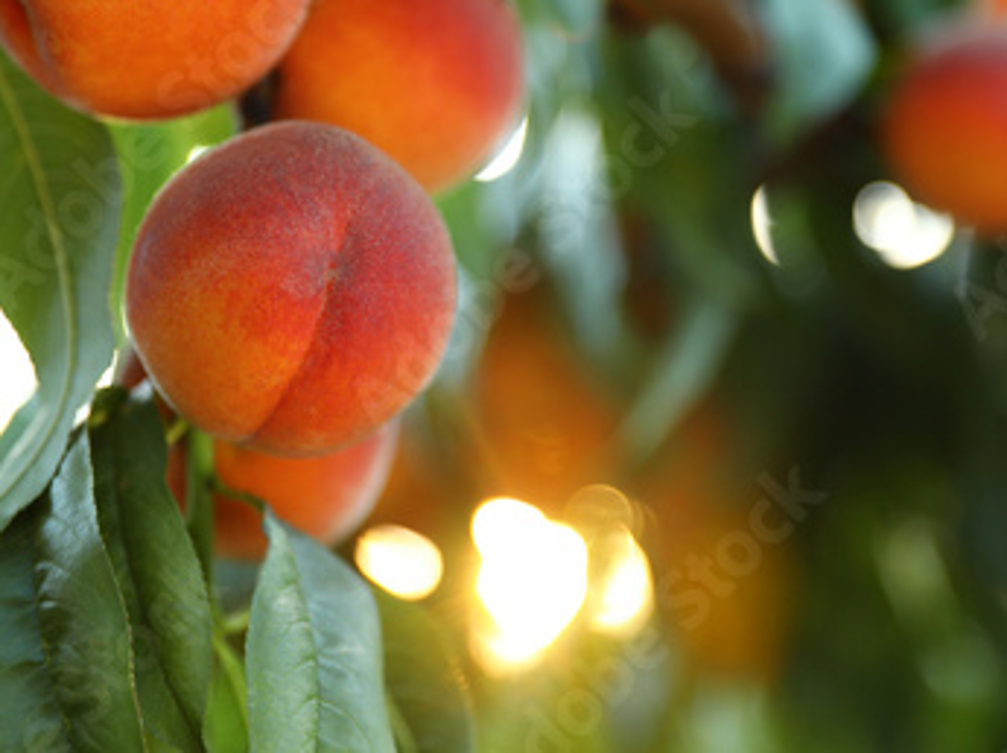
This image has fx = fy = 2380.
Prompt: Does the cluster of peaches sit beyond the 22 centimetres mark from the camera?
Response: Yes.

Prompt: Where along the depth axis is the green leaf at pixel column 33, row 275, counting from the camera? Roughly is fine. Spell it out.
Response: Fifty-five centimetres.

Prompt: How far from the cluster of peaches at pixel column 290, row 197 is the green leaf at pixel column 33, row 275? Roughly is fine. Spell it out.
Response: Seven centimetres.

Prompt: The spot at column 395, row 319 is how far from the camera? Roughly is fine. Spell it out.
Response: Fifty-four centimetres.

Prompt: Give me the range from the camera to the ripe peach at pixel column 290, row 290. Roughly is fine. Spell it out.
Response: Fifty-three centimetres.

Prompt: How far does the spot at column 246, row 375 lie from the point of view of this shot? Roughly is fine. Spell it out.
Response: Fifty-three centimetres.

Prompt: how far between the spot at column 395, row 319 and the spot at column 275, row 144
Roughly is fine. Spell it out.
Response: Five centimetres.

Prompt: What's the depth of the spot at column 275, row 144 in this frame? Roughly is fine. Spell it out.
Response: Fifty-four centimetres.

